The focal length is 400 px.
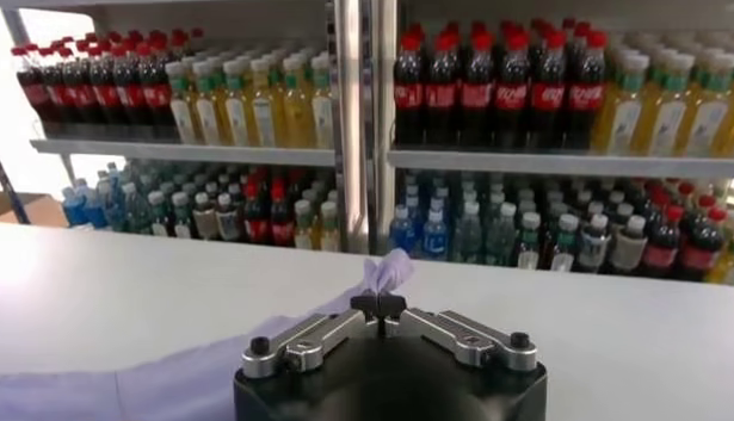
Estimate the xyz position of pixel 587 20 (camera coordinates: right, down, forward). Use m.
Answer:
(0.557, -0.478, 0.997)

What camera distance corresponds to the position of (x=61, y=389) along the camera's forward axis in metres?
0.258

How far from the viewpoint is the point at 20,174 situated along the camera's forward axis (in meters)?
2.007

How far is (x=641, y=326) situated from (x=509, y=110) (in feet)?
1.941

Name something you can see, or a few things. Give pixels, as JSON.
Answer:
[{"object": "purple tuft", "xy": [386, 276]}]

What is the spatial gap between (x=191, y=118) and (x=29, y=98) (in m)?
0.465

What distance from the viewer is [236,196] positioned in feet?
3.482

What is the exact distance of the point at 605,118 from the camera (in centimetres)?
78.4

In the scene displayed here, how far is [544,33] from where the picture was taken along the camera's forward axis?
0.812 m

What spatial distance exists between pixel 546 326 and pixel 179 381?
10.44 inches

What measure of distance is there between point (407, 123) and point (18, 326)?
716mm

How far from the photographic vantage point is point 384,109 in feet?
2.878

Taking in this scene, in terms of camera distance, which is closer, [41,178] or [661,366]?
[661,366]

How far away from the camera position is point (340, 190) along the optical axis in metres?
0.832

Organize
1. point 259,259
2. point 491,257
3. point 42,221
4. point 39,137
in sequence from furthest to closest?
point 42,221, point 39,137, point 491,257, point 259,259

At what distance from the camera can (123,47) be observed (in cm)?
94.6

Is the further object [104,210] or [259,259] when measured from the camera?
[104,210]

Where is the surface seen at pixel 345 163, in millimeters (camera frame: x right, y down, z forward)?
(-43, -93, 801)
